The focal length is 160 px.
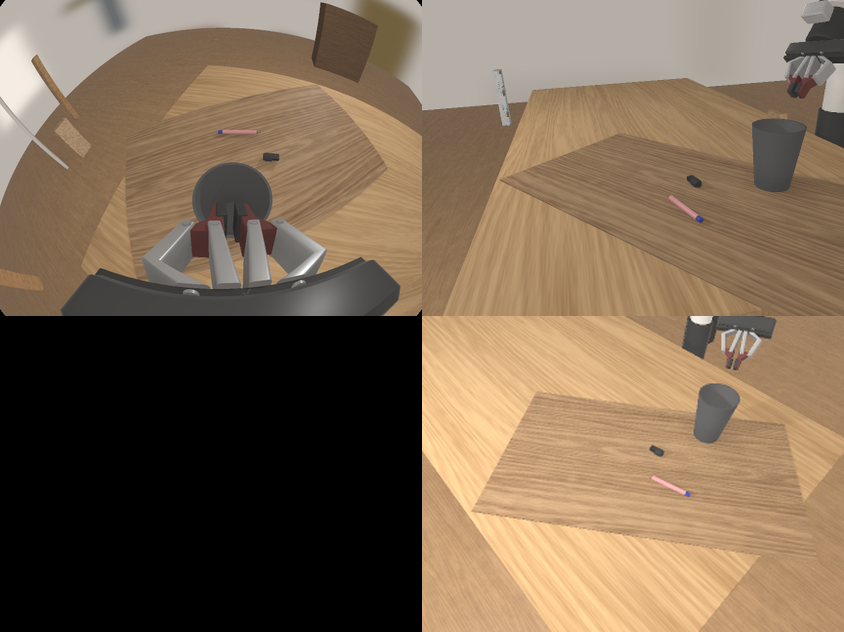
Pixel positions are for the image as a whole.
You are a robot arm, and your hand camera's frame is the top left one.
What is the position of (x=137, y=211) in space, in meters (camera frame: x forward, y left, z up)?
(0.287, 0.146, -0.107)

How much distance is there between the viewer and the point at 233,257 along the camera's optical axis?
226 millimetres

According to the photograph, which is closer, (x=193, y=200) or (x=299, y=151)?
(x=193, y=200)

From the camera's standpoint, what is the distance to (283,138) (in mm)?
340

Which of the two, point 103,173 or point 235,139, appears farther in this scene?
point 103,173

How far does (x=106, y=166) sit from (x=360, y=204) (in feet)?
5.505

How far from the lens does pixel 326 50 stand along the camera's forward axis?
1572 mm

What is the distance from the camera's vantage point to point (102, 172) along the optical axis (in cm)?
126.0

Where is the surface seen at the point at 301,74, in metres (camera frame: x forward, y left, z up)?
(1.761, -1.226, 1.136)

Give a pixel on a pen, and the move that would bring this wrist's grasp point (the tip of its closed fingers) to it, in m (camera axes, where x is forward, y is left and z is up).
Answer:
(238, 131), offset (0.243, -0.048, 0.100)

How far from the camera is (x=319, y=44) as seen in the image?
1563 mm

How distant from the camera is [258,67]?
6.305 ft

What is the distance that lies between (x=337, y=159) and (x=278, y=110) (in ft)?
0.652

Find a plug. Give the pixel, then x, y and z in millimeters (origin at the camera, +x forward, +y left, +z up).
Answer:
(270,156), at (302, -117, 2)

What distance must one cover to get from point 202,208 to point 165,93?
1.867m

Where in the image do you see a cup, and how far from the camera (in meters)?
(231, 191), 0.243 meters

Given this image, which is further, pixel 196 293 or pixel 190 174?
pixel 190 174

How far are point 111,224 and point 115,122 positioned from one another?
172.3cm

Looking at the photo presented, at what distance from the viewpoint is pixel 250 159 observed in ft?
1.054

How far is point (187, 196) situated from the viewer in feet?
0.964
